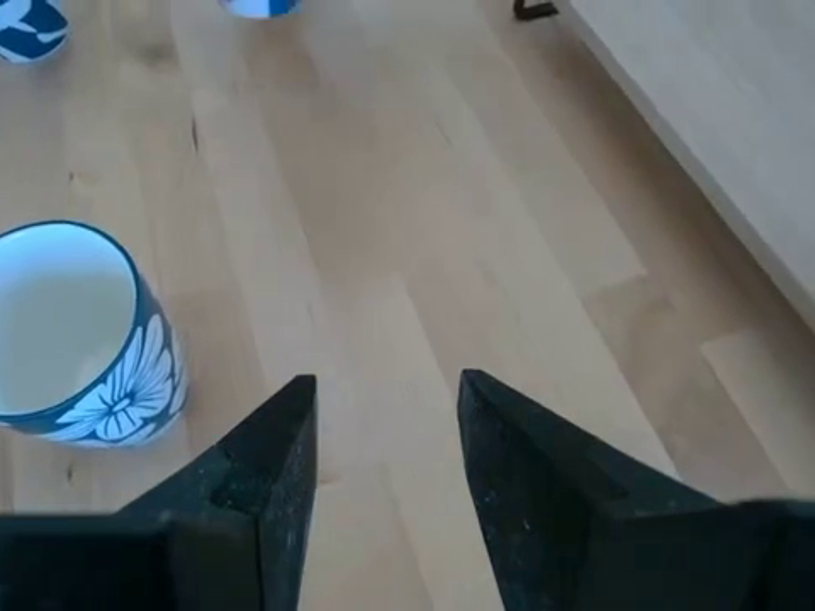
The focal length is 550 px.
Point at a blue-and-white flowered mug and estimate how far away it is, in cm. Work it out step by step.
Position in the image: (48, 357)
Edge pixels: (19, 429), (81, 223)
Apparent span = sqrt((81 - 19)^2 + (429 - 223)^2) = 215 px
Actual span: about 8.4 cm
Distance = focal length * actual span / apparent span = 550 * 8.4 / 215 = 21.5 cm
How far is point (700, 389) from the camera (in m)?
0.29
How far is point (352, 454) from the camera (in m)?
0.29
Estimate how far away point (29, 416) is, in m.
0.20
